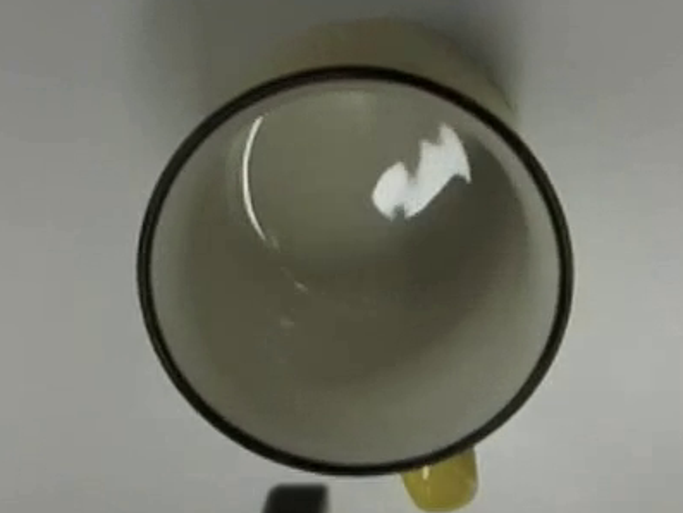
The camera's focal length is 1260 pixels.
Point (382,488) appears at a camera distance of 39 centimeters.
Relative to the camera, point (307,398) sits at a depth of 31 centimeters.
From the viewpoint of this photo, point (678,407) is 37 centimeters away.
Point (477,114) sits 26 centimeters from the camera.
